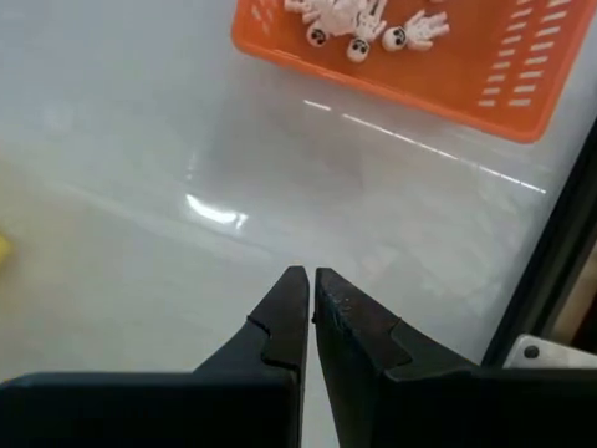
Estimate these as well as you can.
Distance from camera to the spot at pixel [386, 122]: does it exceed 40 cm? No
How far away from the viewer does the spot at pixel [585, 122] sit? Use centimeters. 25 cm
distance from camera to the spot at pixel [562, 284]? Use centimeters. 26 cm
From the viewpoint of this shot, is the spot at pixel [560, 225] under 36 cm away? Yes
